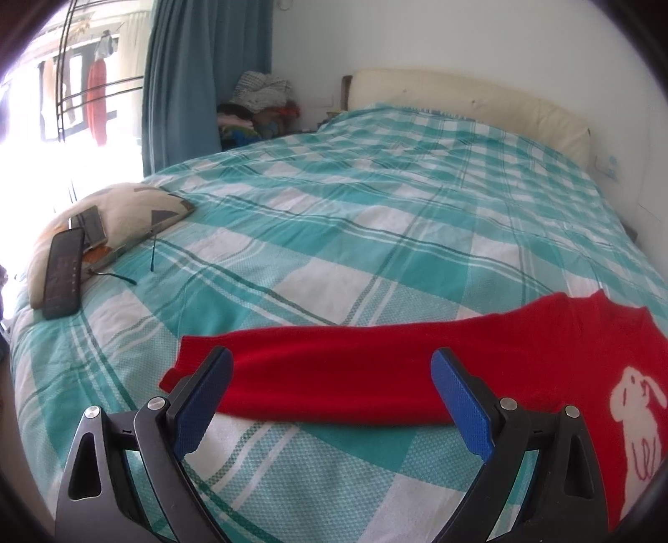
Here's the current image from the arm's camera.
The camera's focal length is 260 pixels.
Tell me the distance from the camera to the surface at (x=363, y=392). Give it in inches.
6.7in
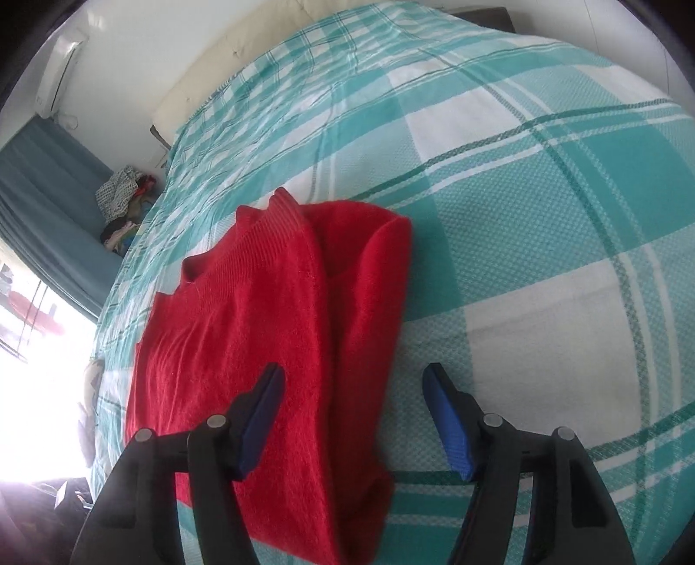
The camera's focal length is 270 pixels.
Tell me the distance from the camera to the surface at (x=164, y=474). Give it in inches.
2.0in
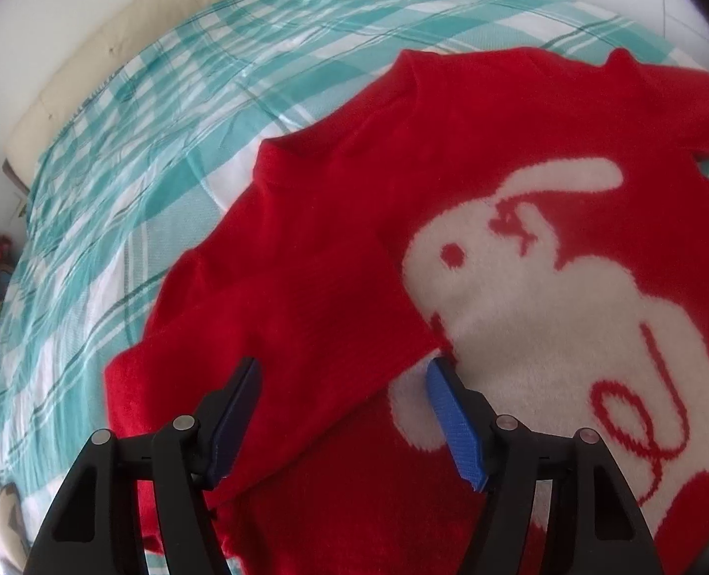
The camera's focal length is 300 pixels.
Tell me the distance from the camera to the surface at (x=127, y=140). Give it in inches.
21.6in
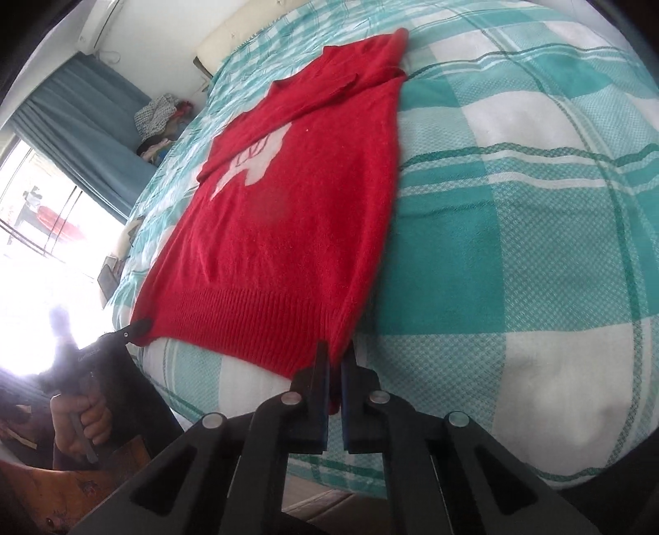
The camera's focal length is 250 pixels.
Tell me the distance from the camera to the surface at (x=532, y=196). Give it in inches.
3.4in
